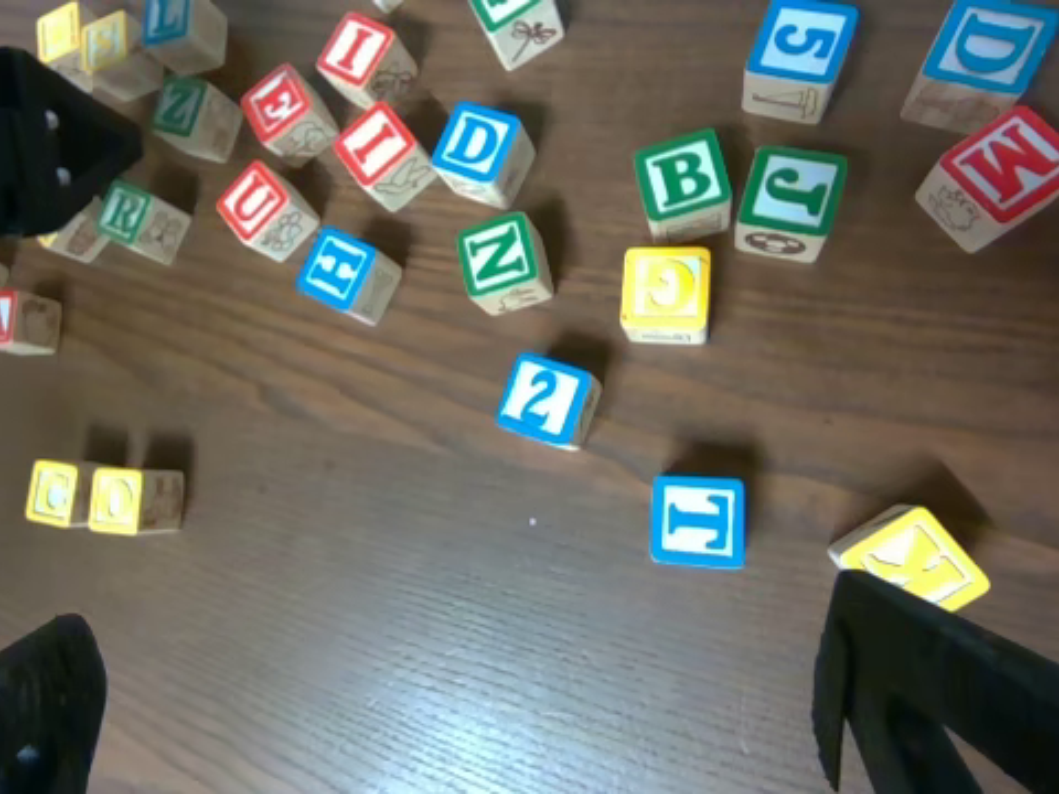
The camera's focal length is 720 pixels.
The blue-faced cube at 550,389 is at a depth of 270 millimetres.
The camera's distance to the blue-edged cube at 698,503 comes out to 246 millimetres.
The distance from the yellow cube at 662,272 to the blue-faced cube at 550,389 is 59 millimetres.
Edge to edge, the blue-edged cube at 698,503 spans 30 millimetres.
Side to side, the width of the blue-faced cube at 550,389 is about 34 millimetres.
